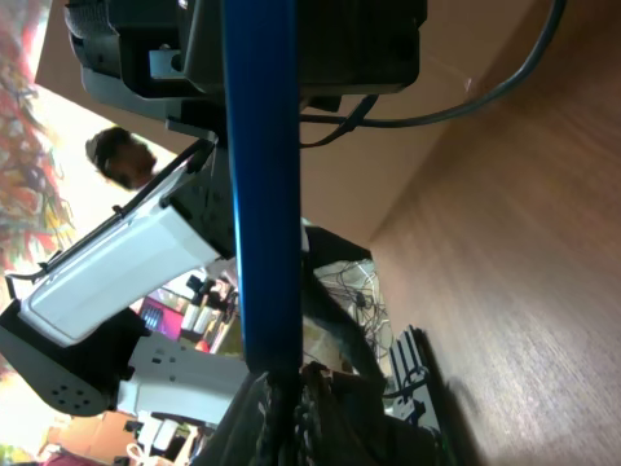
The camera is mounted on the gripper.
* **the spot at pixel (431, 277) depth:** 67 centimeters
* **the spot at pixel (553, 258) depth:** 46 centimeters
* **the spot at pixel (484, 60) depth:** 78 centimeters
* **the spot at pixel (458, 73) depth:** 79 centimeters
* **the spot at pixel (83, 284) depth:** 30 centimeters
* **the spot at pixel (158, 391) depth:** 37 centimeters
